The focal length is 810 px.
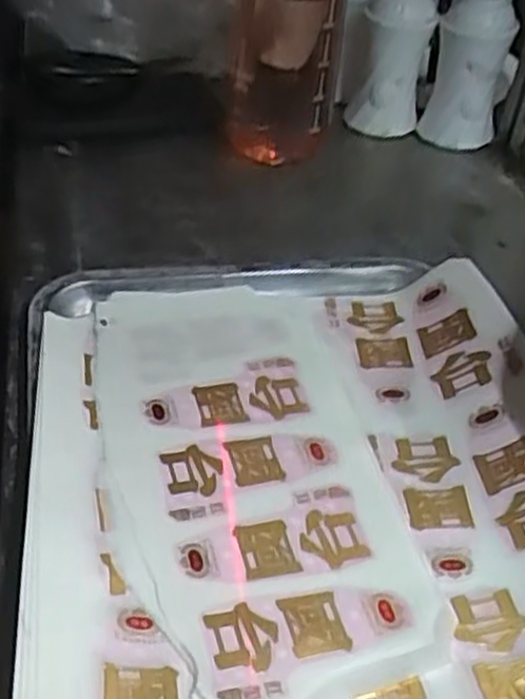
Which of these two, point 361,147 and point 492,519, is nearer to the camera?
point 492,519

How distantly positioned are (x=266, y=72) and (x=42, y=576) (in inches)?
17.79

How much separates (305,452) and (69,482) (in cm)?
12.3

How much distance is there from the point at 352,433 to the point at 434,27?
0.380m

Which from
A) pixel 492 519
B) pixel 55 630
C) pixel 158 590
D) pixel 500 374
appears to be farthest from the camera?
pixel 500 374

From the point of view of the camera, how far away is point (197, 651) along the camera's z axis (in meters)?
0.327

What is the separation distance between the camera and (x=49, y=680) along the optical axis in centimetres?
30.0

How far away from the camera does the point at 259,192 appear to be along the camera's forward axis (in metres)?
0.635

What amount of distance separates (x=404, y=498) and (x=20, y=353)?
8.79 inches

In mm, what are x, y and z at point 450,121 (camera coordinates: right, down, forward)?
(143, -171, 683)

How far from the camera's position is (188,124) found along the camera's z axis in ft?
2.237

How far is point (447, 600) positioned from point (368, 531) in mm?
49

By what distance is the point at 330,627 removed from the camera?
13.49 inches

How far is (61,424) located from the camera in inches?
15.99

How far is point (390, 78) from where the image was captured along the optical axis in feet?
2.233

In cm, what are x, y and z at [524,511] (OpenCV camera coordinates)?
(12.5, 7.9, 39.3)

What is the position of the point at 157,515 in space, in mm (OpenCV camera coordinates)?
(-51, 80, 379)

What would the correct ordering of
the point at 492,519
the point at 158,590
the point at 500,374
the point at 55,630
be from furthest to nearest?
the point at 500,374 → the point at 492,519 → the point at 158,590 → the point at 55,630

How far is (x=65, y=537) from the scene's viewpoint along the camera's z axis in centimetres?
35.0

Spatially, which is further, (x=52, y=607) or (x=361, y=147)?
(x=361, y=147)

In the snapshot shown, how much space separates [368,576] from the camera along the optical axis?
0.366m

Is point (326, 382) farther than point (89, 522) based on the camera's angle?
Yes

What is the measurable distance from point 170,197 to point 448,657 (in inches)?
15.46
